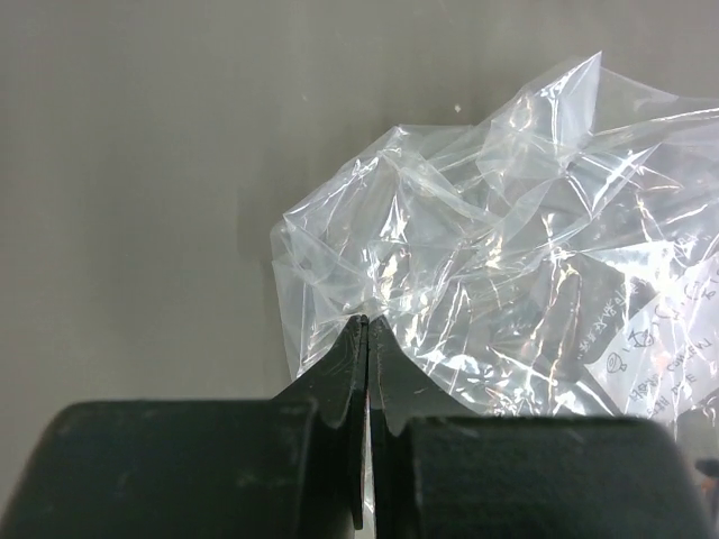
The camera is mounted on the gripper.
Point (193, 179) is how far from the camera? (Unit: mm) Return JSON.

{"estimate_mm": 146}

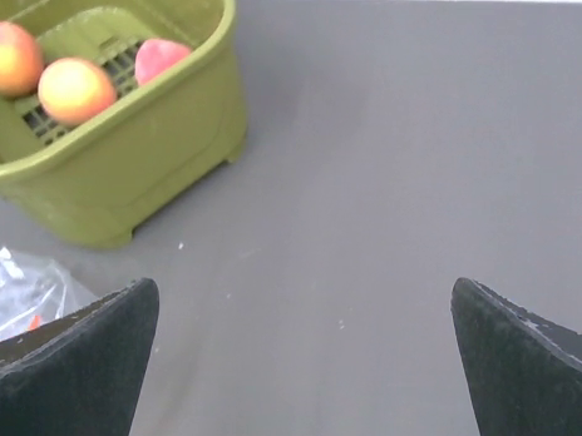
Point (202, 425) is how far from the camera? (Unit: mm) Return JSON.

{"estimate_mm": 411}

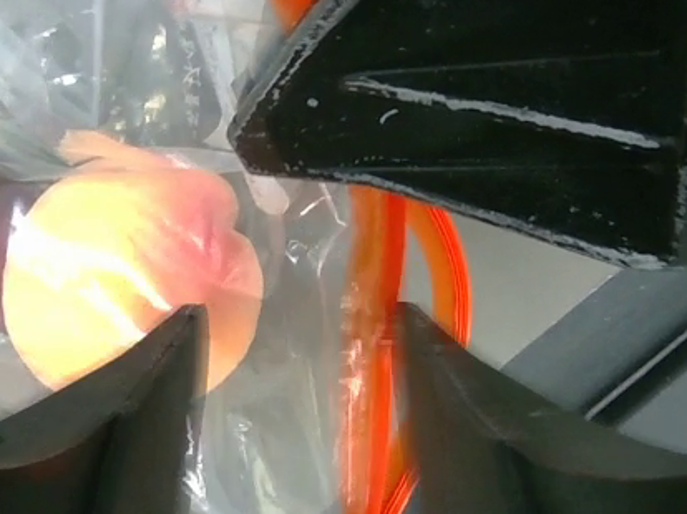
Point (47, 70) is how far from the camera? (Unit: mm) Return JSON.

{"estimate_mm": 230}

